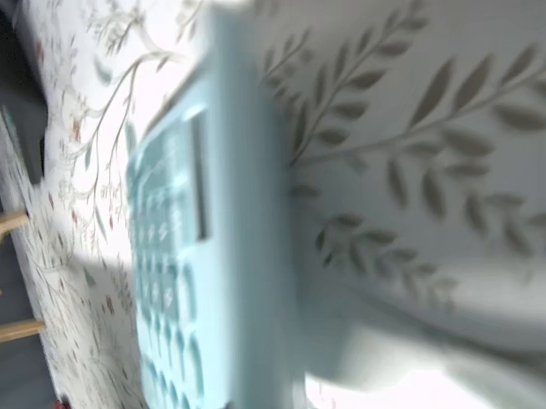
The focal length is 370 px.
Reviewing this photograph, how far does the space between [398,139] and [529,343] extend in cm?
5.0

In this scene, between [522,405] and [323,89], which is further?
[323,89]

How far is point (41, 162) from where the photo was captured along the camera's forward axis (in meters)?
0.362

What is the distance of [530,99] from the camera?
0.227ft

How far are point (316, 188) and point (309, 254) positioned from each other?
2.1 cm

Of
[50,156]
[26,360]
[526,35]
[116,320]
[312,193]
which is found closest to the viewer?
[526,35]

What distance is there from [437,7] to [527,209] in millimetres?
42

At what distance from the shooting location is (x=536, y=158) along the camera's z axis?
0.070 metres

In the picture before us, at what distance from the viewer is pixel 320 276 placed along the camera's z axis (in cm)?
11.9

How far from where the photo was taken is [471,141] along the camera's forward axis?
7.8cm

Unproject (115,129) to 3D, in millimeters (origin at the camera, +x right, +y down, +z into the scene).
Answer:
(-91, -40, 216)

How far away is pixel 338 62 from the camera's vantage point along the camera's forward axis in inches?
3.85

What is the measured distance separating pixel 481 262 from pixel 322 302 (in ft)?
0.172

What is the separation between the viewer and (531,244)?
7.4cm

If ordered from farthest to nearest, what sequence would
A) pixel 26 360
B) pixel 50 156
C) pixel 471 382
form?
1. pixel 26 360
2. pixel 50 156
3. pixel 471 382

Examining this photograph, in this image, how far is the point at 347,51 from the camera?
0.095 metres

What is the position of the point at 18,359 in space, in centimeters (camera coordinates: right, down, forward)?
(-48.0, 27.4, 69.5)

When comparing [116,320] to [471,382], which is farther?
[116,320]

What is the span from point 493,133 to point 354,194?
37 mm

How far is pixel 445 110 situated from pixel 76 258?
0.365m

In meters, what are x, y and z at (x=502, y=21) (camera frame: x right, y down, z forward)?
(0.042, -0.031, 0.070)

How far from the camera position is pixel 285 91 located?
0.113 metres

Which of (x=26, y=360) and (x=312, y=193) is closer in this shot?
(x=312, y=193)
